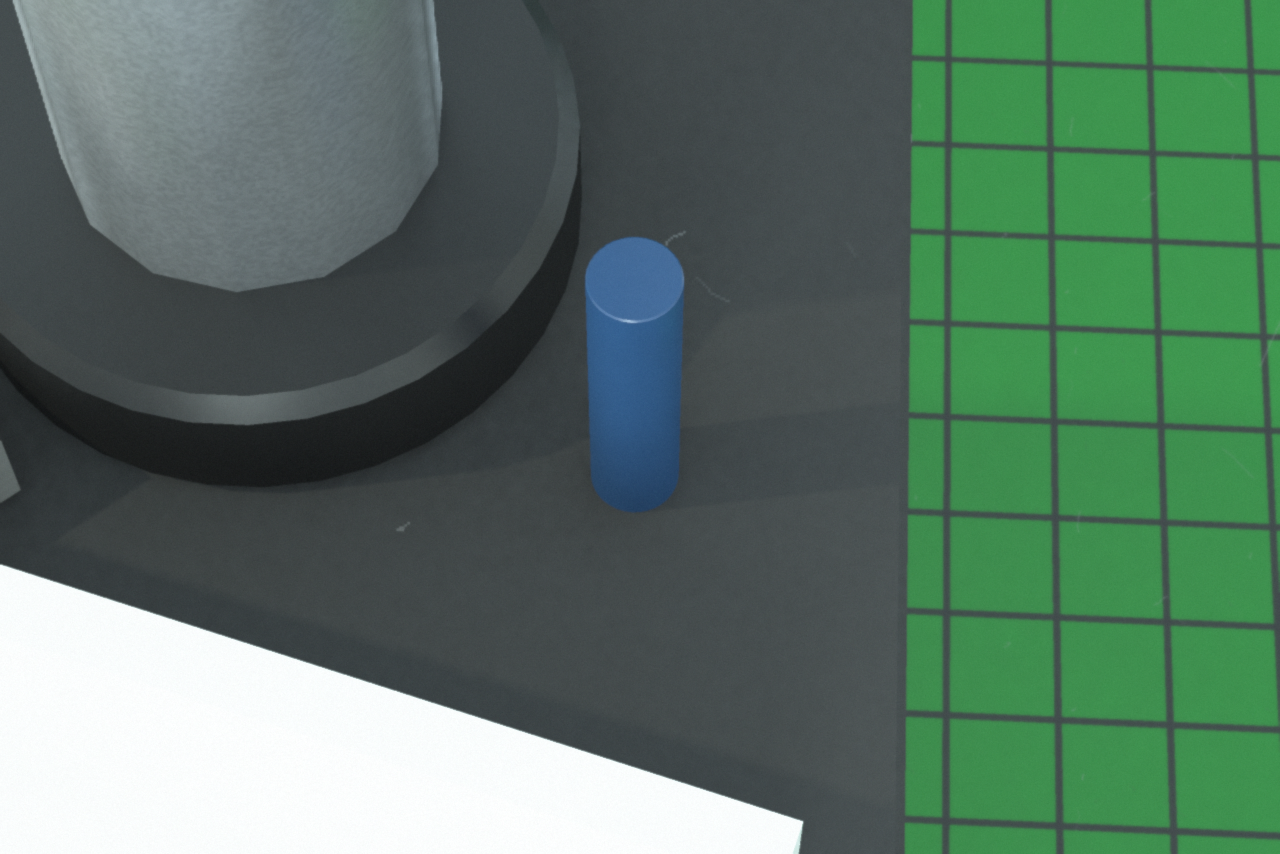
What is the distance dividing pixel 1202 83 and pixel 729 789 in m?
0.894

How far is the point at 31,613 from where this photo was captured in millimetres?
528

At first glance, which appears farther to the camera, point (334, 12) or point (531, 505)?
point (531, 505)

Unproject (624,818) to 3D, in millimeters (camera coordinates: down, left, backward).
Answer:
(63, 3, -512)

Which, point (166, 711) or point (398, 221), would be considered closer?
point (166, 711)

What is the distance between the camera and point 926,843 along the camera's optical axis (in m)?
1.262

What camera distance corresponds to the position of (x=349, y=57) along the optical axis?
1.802 feet

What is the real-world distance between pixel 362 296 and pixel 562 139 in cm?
5.2

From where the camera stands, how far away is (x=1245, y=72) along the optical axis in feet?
4.687

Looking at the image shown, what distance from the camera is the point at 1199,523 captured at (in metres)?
1.326

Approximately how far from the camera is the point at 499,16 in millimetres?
630

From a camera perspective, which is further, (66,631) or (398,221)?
(398,221)

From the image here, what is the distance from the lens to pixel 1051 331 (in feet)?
4.488

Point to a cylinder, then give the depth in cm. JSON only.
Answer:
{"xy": [634, 371], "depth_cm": 56.6}

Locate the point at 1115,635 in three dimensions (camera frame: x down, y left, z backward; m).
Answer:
(0.086, -0.196, -1.303)

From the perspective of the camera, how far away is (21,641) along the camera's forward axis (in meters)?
0.526

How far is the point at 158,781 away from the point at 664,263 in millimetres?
130

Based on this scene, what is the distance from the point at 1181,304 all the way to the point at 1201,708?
0.620 feet
